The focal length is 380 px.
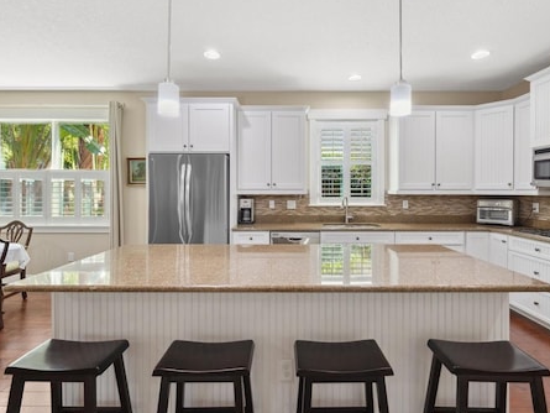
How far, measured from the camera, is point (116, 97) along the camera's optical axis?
514 cm

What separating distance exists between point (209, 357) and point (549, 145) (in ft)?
12.1

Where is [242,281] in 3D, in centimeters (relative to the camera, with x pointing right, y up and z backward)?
(-14, -33, -167)

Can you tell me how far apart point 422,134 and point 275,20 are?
2.55 meters

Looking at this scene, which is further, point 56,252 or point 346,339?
point 56,252

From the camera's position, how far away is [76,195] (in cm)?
527

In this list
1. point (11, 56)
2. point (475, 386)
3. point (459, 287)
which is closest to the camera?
point (459, 287)

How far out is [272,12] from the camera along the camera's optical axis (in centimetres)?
290

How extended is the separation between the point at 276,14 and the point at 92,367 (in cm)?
263

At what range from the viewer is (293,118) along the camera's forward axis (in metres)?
4.71

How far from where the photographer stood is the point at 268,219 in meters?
5.06

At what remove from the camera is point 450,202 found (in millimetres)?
4974

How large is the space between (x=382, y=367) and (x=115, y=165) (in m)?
4.43

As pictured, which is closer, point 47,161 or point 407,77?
point 407,77

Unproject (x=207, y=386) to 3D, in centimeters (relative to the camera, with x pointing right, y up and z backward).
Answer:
(-34, -90, -192)

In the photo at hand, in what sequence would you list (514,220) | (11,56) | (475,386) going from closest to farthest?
(475,386)
(11,56)
(514,220)

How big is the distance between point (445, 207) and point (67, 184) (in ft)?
16.7

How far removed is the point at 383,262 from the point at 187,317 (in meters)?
1.07

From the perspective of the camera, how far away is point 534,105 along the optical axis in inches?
149

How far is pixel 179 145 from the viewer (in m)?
4.53

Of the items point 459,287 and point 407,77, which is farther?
point 407,77

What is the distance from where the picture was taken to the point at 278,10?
2866mm

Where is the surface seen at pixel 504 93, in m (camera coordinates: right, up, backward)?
(3.00, 1.47, -4.93)
